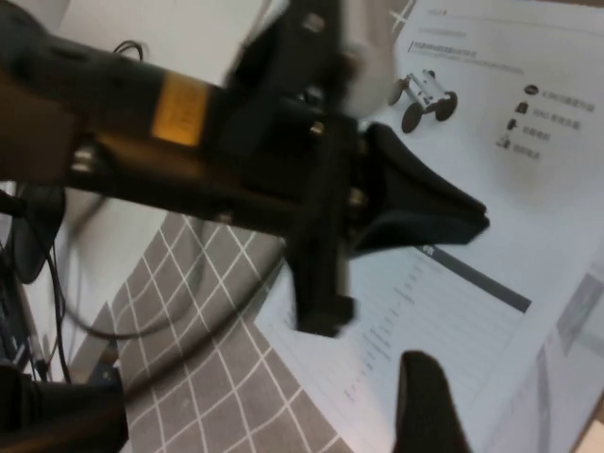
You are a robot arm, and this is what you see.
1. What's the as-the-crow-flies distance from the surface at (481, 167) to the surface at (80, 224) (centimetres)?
65 cm
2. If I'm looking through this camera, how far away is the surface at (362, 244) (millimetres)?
245 mm
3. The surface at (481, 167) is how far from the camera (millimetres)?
318 mm
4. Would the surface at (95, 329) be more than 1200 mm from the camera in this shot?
nope
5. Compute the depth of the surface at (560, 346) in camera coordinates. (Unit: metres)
0.28 m
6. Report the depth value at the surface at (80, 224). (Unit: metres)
0.82 m
